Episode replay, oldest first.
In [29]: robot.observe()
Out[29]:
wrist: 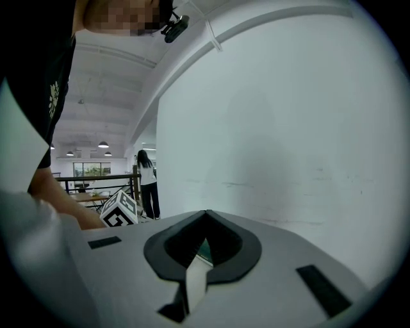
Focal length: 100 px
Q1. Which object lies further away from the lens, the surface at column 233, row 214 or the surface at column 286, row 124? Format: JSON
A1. {"value": "surface at column 233, row 214"}

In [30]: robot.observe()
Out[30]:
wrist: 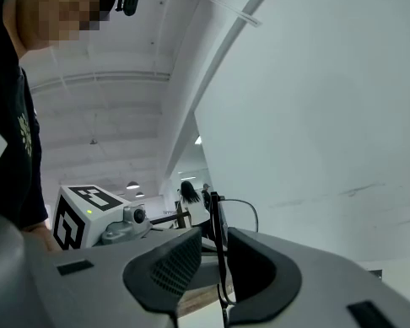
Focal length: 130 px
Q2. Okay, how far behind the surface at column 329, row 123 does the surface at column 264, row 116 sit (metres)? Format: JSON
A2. {"value_m": 0.27}

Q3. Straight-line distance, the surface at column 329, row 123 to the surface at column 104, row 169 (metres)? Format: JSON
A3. {"value_m": 6.07}

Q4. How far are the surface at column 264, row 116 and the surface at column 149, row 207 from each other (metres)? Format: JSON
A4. {"value_m": 5.20}

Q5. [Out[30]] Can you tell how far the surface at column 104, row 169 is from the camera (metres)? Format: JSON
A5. {"value_m": 4.41}

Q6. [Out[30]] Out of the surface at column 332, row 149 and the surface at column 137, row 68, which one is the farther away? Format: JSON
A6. {"value": "surface at column 137, row 68"}

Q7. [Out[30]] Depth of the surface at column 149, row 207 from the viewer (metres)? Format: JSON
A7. {"value_m": 4.71}

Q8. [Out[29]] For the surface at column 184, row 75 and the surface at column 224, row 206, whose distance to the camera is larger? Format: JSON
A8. {"value": "surface at column 184, row 75"}

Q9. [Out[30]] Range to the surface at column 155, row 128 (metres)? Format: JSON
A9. {"value_m": 3.68}

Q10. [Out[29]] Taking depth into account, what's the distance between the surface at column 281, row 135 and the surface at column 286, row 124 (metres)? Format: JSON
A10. {"value_m": 0.05}

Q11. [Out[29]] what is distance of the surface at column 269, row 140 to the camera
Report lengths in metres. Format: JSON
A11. {"value_m": 0.35}

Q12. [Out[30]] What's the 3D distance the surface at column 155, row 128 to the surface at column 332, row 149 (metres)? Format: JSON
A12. {"value_m": 4.02}

